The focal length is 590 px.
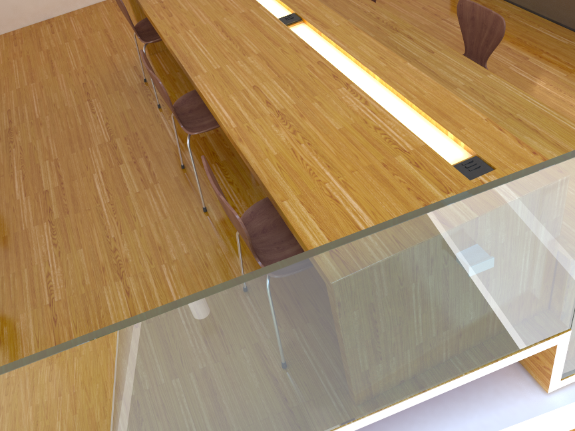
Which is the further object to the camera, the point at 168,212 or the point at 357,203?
the point at 168,212

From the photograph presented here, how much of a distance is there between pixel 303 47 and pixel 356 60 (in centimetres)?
28

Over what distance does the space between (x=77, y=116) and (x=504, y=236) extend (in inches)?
117

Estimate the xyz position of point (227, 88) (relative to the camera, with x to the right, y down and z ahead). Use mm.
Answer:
(-242, -518, 2398)

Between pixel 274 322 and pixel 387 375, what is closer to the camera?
pixel 274 322

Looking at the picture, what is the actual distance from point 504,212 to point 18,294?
209 cm

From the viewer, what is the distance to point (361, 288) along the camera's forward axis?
59.0 inches

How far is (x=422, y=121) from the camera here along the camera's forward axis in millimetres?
2017

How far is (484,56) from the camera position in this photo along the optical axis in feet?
10.2

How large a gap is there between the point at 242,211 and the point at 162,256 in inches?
16.5

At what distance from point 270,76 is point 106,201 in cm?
115

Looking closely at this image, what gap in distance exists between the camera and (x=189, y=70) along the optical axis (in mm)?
2577

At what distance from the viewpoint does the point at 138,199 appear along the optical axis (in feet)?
9.76

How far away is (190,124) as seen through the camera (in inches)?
106

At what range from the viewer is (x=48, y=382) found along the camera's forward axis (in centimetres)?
134

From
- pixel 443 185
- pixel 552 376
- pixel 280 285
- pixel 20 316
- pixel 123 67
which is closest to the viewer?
pixel 280 285

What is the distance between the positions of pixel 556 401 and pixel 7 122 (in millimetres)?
3527

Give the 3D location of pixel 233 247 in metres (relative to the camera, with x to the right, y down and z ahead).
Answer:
(-0.24, 0.14, 2.59)

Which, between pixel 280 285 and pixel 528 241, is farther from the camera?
pixel 528 241

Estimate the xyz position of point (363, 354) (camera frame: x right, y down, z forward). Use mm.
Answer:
(217, 396, 1677)

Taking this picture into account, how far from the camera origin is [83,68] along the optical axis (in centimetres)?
427

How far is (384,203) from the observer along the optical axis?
171 cm

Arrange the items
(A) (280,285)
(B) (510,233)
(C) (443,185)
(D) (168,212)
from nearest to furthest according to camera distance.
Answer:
(A) (280,285) < (B) (510,233) < (C) (443,185) < (D) (168,212)
